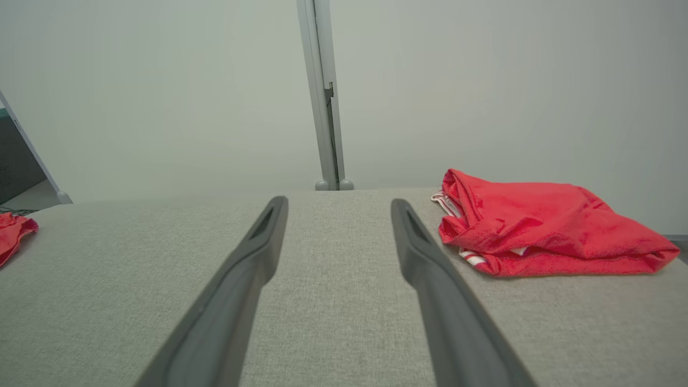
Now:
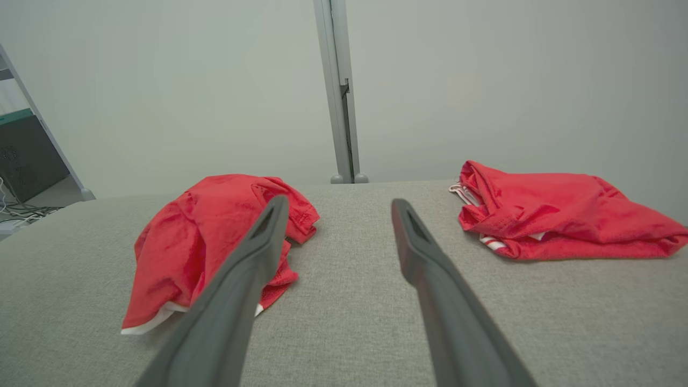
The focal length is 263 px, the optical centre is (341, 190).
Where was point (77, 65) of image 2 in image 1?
[52, 64]
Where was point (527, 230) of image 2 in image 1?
[508, 244]
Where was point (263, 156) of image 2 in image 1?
[245, 160]
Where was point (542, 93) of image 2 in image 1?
[528, 100]
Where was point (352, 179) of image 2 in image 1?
[337, 185]
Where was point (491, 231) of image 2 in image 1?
[470, 245]
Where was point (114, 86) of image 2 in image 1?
[91, 86]
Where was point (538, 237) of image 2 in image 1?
[520, 252]
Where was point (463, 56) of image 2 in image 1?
[448, 61]
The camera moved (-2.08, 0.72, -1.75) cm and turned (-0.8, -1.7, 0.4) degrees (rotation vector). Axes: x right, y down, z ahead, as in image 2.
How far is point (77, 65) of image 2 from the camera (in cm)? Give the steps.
In image 1: (52, 64)
Lens distortion: too large to triangulate
Depth by eye: about 71.2 cm
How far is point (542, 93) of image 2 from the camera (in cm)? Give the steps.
In image 1: (528, 100)
Lens distortion: small
Corrected for the turn = (528, 100) rotated by (0.8, 1.7, -0.4) degrees = (540, 92)
Parallax in x = 540 - 542 = -2 px, too small to triangulate
Depth by eye: about 57.4 cm
